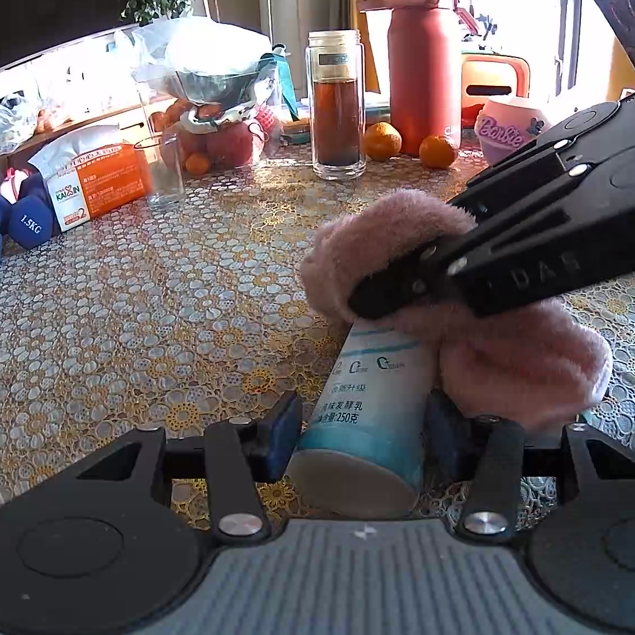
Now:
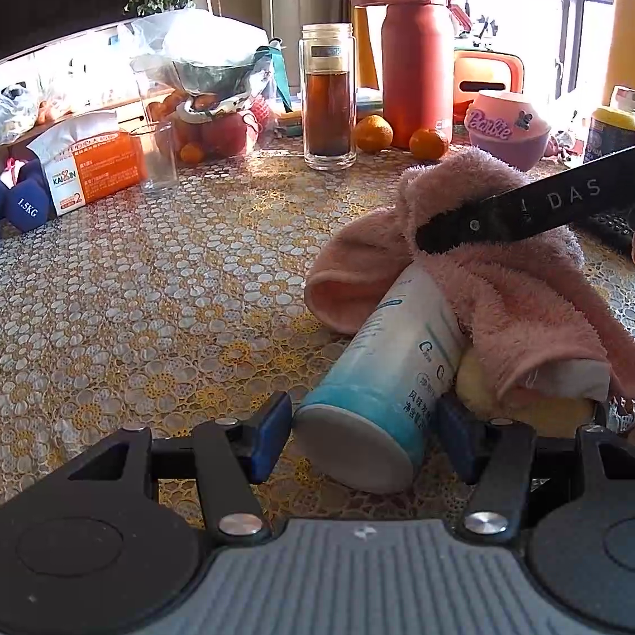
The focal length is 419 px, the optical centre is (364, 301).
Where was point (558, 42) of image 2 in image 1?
[557, 39]
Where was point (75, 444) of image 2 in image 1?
hidden
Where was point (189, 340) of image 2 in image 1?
[209, 367]
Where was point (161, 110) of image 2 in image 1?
[164, 120]
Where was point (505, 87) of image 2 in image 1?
[512, 90]
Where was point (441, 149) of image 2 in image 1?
[451, 156]
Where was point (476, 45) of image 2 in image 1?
[481, 48]
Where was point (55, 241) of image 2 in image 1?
[61, 259]
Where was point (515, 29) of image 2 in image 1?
[515, 28]
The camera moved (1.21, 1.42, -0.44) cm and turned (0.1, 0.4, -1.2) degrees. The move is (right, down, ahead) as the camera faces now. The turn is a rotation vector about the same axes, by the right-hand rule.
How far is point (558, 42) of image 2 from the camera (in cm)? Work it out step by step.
Match in image 1: (557, 39)
Lens distortion: too large to triangulate
Depth ≈ 214.2 cm
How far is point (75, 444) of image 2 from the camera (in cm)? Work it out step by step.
Match in image 1: hidden, so can't triangulate
Depth ≈ 17.4 cm
